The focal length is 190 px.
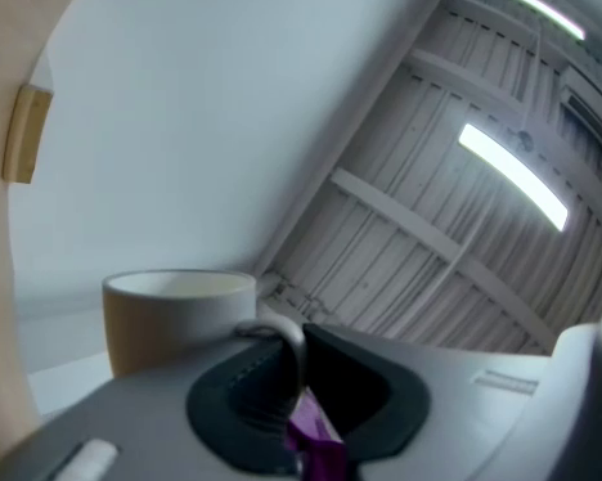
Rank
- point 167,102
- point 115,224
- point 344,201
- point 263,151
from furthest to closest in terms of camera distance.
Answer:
point 344,201
point 263,151
point 115,224
point 167,102

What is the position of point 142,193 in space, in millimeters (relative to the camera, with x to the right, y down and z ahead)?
(-647, -188, 635)

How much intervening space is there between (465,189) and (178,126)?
2.29 meters

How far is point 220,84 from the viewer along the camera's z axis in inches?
23.58

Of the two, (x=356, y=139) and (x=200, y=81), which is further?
(x=356, y=139)

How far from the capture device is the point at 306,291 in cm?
216.7

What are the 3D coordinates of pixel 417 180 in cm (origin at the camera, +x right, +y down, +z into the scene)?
(115.9, -58.2, 172.3)

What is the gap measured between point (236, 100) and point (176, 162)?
1.235ft

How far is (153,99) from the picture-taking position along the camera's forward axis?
1.482 feet

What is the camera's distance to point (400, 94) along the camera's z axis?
171.1 cm

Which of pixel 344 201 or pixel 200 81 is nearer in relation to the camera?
pixel 200 81

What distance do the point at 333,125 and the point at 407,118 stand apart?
37.90 inches

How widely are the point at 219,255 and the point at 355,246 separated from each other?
4.318 ft

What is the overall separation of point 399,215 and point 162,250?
68.01 inches

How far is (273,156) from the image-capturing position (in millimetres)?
1152

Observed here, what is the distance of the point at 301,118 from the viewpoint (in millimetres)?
1114

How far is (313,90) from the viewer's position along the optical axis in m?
1.01

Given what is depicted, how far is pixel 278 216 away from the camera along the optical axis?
1.72 meters

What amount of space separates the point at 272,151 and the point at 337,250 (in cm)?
126.3

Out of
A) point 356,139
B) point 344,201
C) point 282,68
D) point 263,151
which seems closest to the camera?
point 282,68

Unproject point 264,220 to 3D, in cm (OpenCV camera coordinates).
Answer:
(-29.9, -16.4, 155.9)

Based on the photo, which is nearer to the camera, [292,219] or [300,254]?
[292,219]

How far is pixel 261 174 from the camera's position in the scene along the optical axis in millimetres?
1181
